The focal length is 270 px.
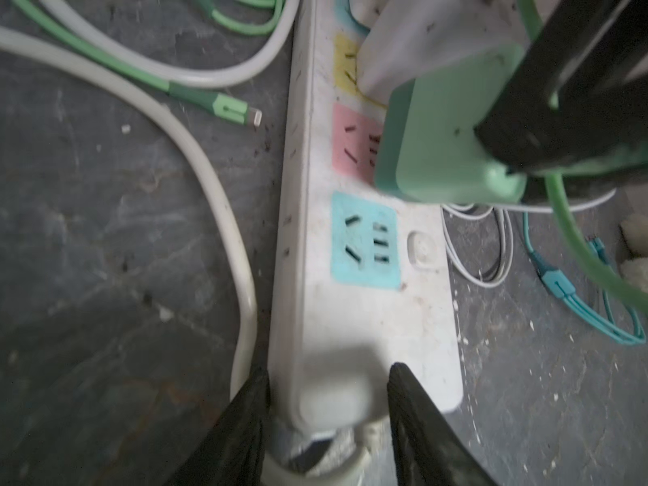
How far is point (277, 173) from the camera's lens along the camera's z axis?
0.438ft

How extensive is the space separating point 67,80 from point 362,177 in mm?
118

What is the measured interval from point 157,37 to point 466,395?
0.232 m

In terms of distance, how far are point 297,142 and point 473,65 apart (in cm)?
6.9

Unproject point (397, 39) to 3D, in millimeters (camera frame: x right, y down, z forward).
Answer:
(30, -78, 108)

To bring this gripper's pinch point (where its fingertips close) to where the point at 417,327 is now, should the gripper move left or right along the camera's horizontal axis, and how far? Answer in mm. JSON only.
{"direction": "right", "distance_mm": 37}

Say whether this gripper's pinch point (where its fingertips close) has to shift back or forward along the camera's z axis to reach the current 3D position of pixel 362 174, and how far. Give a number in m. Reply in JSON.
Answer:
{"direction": "forward", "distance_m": 0.022}

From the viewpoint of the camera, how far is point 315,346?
0.300 feet

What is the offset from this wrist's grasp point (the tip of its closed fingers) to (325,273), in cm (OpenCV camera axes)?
(-0.1, -3.7, 0.2)

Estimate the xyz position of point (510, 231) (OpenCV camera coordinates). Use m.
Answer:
(0.154, -0.010, 0.222)

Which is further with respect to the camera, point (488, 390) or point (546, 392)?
point (546, 392)

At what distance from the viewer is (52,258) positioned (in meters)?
0.089

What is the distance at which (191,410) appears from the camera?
0.097m

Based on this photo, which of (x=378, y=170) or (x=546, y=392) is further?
(x=546, y=392)

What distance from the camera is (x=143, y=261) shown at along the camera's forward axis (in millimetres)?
100

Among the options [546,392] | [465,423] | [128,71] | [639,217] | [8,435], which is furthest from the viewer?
[639,217]

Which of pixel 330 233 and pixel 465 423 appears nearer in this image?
pixel 330 233

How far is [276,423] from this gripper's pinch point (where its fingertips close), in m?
0.029

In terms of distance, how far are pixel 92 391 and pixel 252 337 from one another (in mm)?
49

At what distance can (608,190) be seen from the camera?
7.7cm

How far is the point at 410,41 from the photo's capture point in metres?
0.107

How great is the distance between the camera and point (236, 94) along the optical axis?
0.133 meters

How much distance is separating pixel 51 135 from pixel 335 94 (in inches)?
4.24

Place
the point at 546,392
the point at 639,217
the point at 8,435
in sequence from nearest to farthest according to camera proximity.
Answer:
the point at 8,435 → the point at 546,392 → the point at 639,217

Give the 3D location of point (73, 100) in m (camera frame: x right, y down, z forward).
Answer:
(-0.093, -0.049, 0.101)

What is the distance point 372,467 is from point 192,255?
11.3 cm

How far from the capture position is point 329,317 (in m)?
0.096
